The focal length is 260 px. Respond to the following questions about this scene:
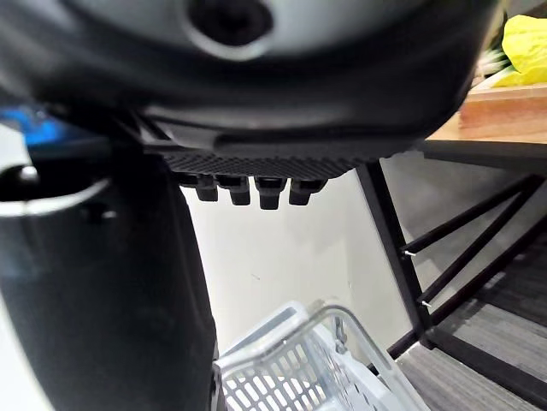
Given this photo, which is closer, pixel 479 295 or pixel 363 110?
pixel 363 110

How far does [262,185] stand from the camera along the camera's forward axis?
0.400ft

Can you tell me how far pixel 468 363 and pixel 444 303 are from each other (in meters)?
0.163

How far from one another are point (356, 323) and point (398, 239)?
432mm

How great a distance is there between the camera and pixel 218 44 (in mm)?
39

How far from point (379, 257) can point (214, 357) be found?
68.4 centimetres

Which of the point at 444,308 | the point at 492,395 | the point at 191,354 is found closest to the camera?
the point at 191,354

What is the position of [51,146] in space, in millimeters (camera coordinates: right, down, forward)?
(-37, -10, 42)

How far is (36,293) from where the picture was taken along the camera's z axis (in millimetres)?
42

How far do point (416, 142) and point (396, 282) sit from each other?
2.501 feet

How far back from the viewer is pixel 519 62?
30.1 cm

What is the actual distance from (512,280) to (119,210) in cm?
104.9

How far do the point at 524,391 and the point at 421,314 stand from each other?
25.7 cm

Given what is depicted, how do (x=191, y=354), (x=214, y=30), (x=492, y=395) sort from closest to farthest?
(x=214, y=30) → (x=191, y=354) → (x=492, y=395)

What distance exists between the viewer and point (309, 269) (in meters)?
0.641

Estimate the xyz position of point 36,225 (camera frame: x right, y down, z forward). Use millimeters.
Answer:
(-38, 3, 40)

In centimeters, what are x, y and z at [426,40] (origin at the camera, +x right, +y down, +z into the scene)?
(2.4, -2.8, 4.2)

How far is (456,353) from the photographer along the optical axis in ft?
2.280

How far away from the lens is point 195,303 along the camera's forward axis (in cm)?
6.4

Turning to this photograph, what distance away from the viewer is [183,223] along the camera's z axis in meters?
0.060

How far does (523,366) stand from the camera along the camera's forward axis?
59.2cm

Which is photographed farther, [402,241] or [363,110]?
[402,241]

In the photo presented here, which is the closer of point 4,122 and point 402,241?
point 4,122
